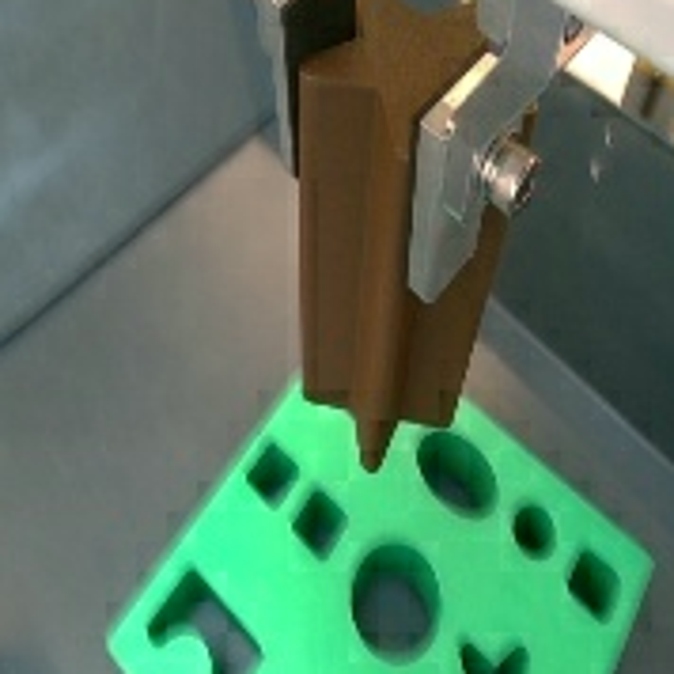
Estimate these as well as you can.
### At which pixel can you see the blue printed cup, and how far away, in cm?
Can't see any blue printed cup

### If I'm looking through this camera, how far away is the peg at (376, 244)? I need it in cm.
14

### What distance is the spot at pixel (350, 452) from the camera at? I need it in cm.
39

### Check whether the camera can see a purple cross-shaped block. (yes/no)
No

